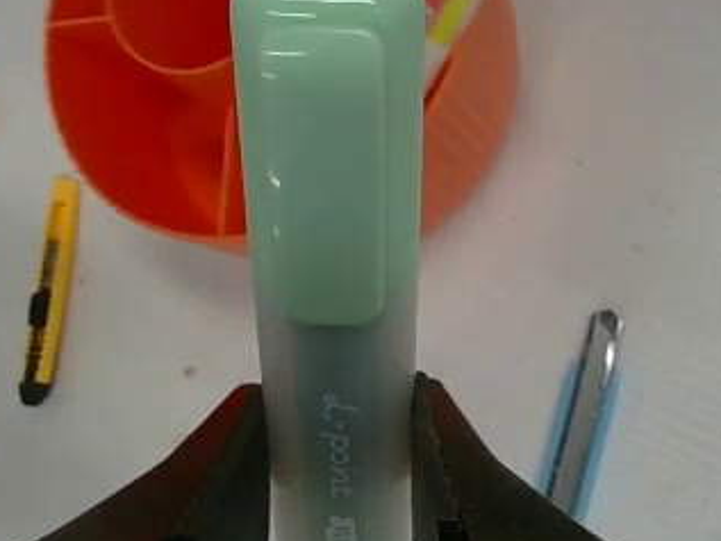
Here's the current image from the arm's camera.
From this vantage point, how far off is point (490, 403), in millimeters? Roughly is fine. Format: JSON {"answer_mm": 325}
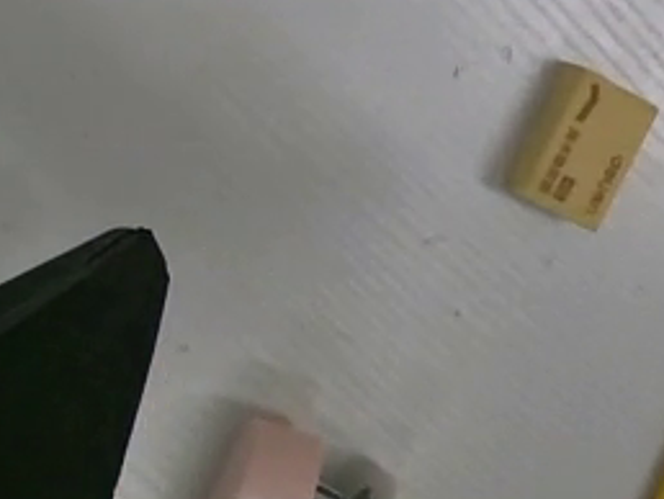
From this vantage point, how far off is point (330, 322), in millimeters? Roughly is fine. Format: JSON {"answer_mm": 231}
